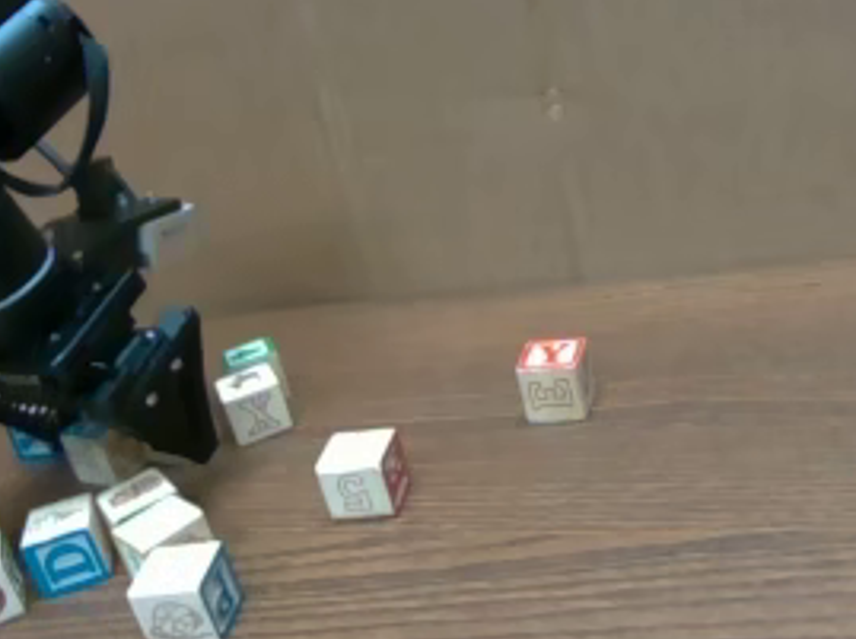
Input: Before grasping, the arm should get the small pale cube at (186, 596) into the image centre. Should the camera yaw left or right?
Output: left
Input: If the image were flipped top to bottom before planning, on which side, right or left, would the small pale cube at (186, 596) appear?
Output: left
